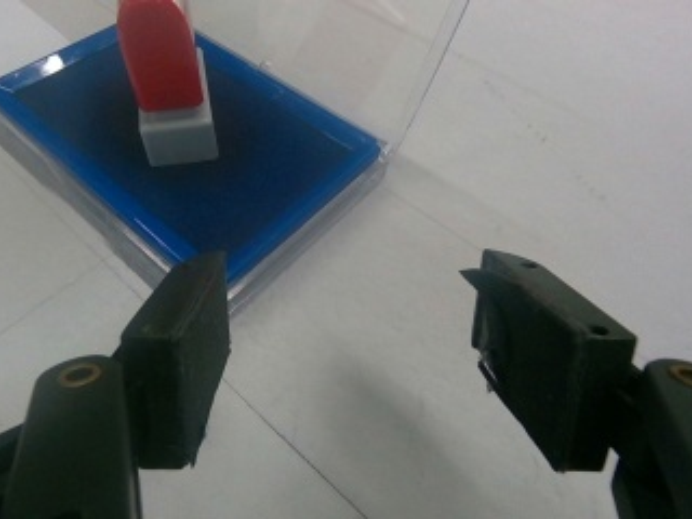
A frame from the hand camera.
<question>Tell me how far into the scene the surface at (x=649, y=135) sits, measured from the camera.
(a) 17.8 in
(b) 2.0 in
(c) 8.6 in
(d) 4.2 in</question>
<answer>c</answer>
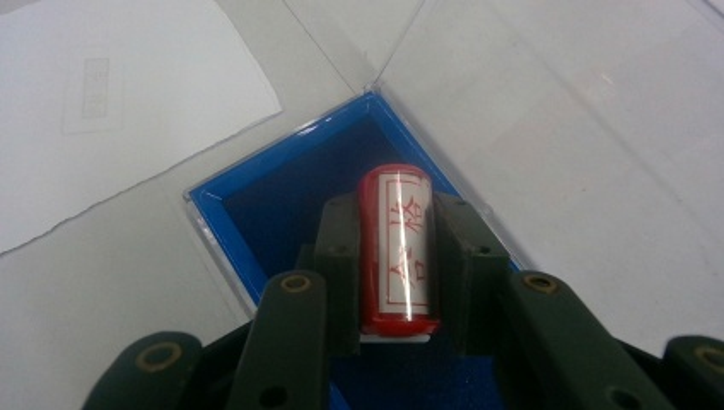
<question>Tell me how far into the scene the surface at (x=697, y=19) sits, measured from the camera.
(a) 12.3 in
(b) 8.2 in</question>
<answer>b</answer>
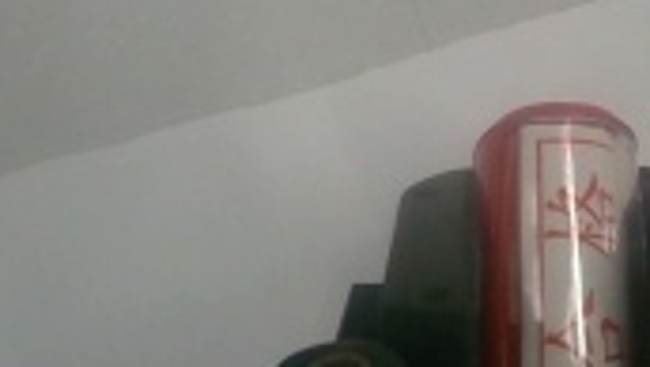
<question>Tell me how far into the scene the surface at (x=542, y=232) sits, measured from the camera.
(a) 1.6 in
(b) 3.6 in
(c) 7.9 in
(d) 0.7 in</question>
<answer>b</answer>
